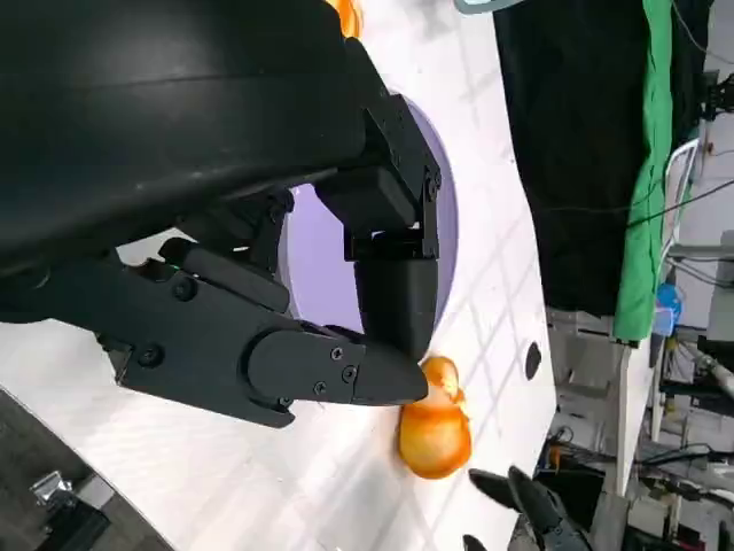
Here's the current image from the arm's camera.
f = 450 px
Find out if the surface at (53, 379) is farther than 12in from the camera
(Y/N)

N

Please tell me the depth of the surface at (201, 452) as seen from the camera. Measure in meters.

~0.238m

